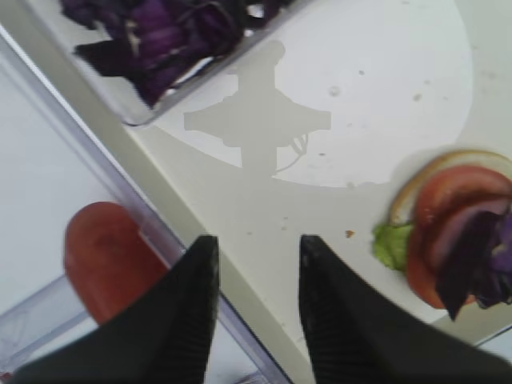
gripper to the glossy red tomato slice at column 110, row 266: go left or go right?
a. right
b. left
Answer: b
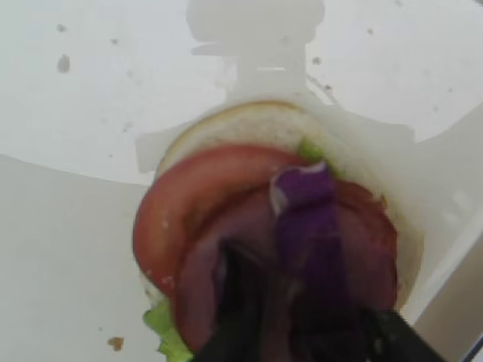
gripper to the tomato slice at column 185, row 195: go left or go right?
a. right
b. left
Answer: b
